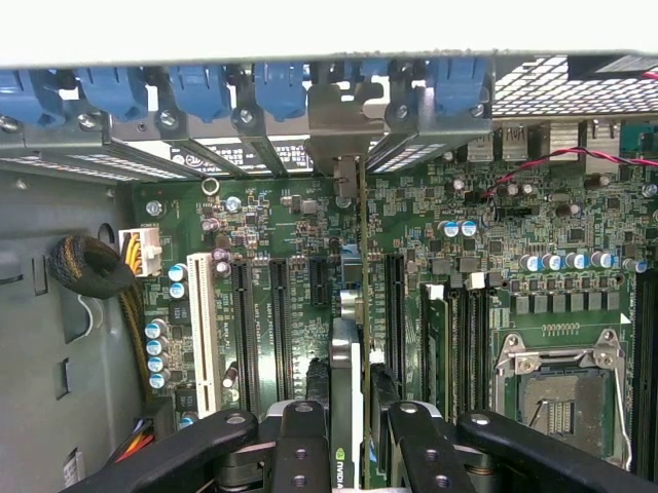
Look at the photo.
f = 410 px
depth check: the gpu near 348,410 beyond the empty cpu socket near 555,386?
No.
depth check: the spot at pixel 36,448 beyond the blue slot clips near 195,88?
Yes.
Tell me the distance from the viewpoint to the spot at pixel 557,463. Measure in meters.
0.081 meters.
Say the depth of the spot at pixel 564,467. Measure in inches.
3.1 inches.
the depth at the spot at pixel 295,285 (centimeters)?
21.9 centimeters.
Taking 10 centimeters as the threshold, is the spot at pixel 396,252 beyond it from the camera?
Yes.
